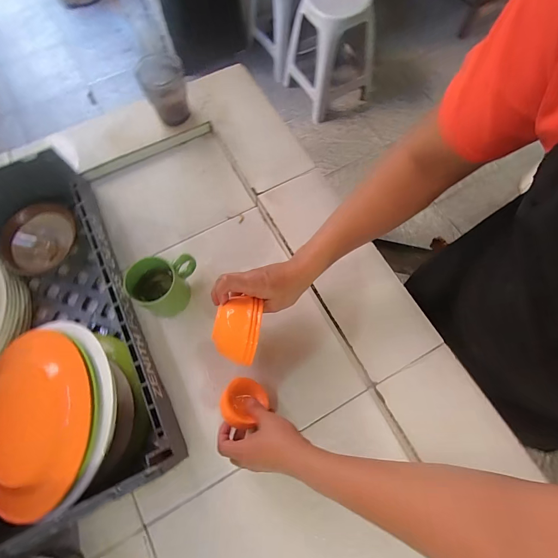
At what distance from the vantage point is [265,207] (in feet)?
1.98

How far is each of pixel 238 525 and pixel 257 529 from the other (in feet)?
0.09

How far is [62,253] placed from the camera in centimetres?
56.1

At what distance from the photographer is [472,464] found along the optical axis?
450 mm

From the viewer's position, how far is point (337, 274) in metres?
0.55

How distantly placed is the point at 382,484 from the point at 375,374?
0.653 feet

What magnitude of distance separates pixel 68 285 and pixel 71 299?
25mm

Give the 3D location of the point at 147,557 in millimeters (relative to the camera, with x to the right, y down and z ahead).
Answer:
(-187, 398, 454)

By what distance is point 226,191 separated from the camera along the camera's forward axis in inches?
25.21

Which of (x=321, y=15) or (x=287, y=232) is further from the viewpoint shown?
(x=321, y=15)

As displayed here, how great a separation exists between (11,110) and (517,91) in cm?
206.4

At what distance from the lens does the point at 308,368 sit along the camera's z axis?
53.5cm

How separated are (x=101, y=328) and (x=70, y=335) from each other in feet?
0.28

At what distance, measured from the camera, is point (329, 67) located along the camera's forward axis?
62.50 inches

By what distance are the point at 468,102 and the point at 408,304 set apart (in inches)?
12.83

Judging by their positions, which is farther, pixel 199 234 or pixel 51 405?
pixel 199 234

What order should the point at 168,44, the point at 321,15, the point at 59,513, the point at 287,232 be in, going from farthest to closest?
the point at 168,44 > the point at 321,15 > the point at 287,232 > the point at 59,513

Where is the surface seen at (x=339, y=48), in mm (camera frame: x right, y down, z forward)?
(294, -1116, 1539)

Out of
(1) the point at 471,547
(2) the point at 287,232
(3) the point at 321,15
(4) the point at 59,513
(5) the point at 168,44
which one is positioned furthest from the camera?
(5) the point at 168,44

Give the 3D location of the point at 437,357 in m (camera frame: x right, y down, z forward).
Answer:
(0.251, 0.125, 0.505)

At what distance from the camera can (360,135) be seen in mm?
1615

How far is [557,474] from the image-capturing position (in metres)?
1.04
